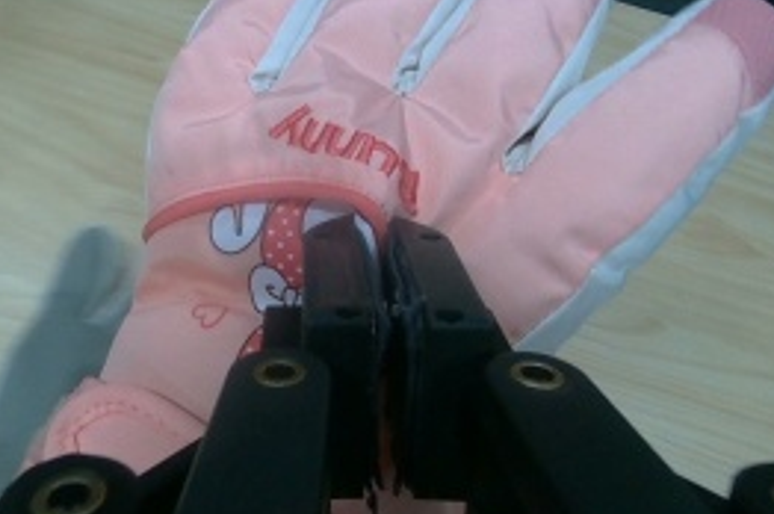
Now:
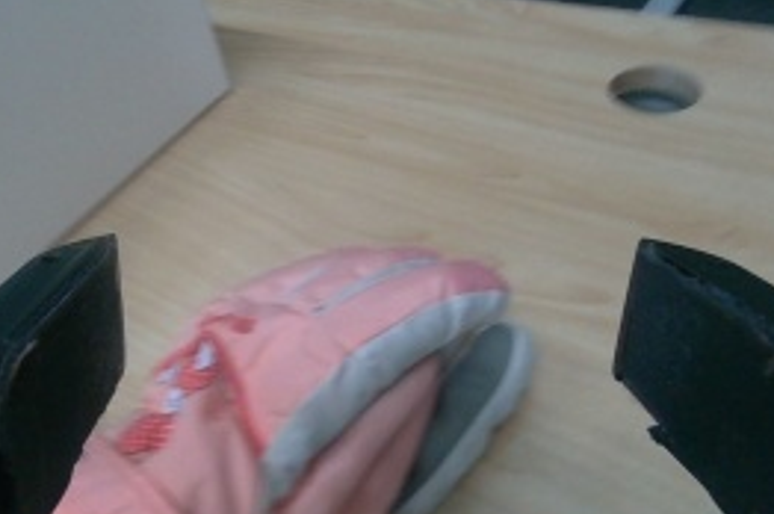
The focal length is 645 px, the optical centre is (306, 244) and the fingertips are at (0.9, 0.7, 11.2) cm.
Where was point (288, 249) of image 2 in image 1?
[76, 187]
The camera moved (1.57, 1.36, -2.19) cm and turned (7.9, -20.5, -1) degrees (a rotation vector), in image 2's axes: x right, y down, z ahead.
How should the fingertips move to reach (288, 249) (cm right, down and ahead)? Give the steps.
Match in image 1: (76, 187)
Lens distortion: small
With the camera's turn undone = (76, 187) rotated by (-7.9, 20.5, 1) degrees = (317, 276)
Shift in x = 317 - 288 = 29 px
Pixels from centre = 317 - 306 = 11 px
Depth = (focal length * move right - pixels from centre * move ahead) / shift = (645 * 1.57 - 11 * (-2.19)) / 29 = (1012.65 - (-24.09)) / 29 = 1036.74 / 29 = 35.7 cm
Right of the camera = (x - centre x) * depth / focal length = (288 - 306) * 35.7 / 645 = -1.0 cm
Down from the camera = (y - centre y) * depth / focal length = (249 - 244) * 35.7 / 645 = 0.3 cm
From the fingertips = (right, down, depth) - fingertips = (-1.0, 0.3, 35.7) - (0.9, 0.7, 11.2) = (-1.9, -0.4, 24.5) cm
Between the fingers? no
